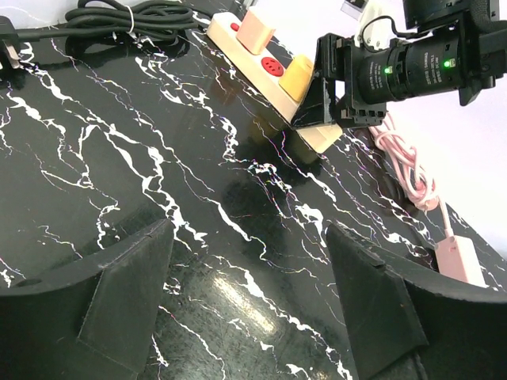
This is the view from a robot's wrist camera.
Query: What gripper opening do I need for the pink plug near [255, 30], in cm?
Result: 4.4cm
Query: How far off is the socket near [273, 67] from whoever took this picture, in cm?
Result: 43.8cm
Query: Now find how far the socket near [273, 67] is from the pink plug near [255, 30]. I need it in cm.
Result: 5.5cm
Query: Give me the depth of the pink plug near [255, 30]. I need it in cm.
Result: 40.8cm
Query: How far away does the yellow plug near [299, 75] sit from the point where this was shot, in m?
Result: 0.402m
